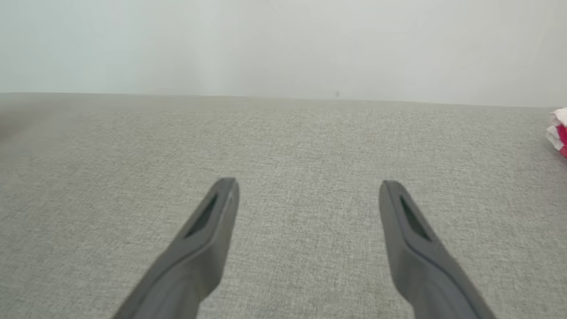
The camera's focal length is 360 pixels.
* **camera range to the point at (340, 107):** 0.35 meters.
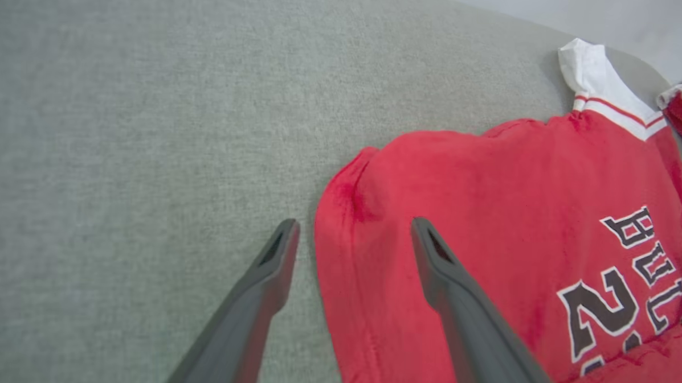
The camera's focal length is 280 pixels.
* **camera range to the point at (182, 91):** 0.14 meters.
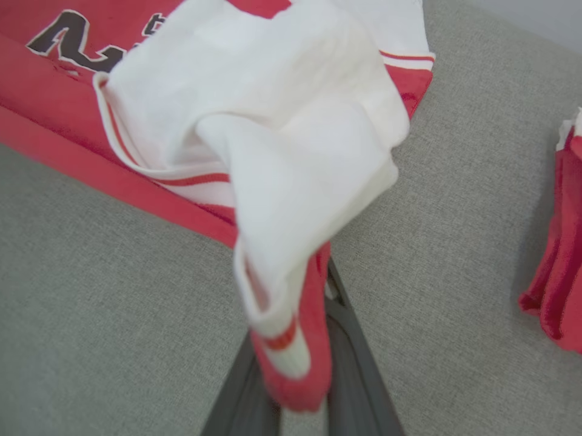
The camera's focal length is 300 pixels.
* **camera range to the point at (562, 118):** 0.20 meters.
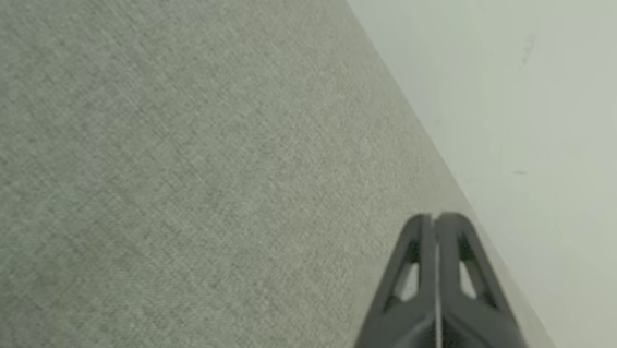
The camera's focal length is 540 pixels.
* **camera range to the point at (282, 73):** 0.26 meters.
